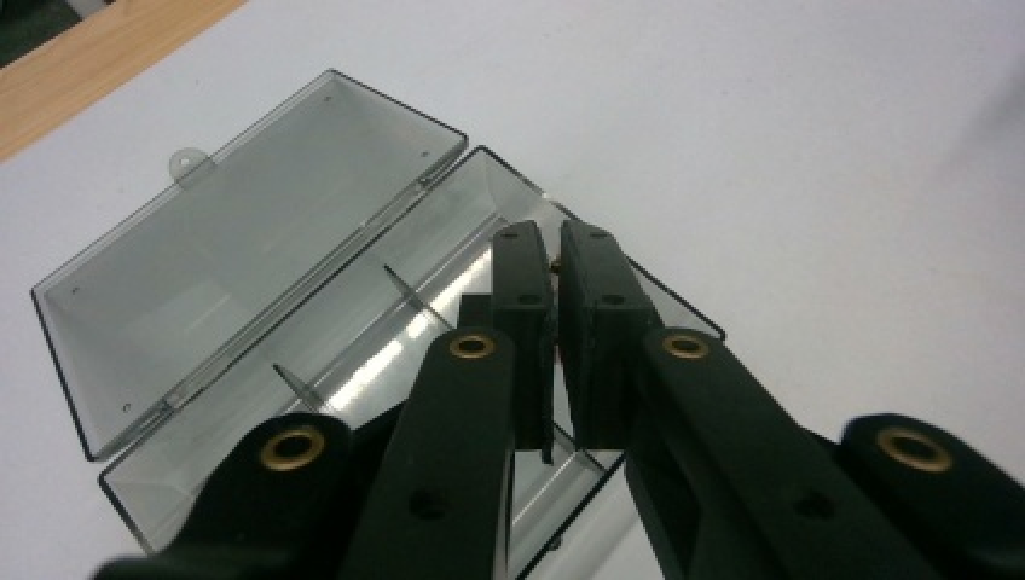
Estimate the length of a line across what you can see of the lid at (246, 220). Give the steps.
Actual size ≈ 20.6 cm
Opposite edges: (63, 383), (387, 97)
Size in the image = √((387 − 63)² + (383 − 97)²) = 432 px
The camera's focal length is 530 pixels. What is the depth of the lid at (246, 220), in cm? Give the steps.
Distance from the camera = focal length × actual size / size in the image = 530 × 20.6 / 432 = 25.3 cm
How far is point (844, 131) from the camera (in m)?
0.271
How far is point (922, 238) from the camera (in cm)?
24.6
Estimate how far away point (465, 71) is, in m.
0.296
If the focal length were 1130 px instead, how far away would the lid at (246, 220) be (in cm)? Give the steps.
Distance from the camera = focal length × actual size / size in the image = 1130 × 20.6 / 432 = 53.9 cm
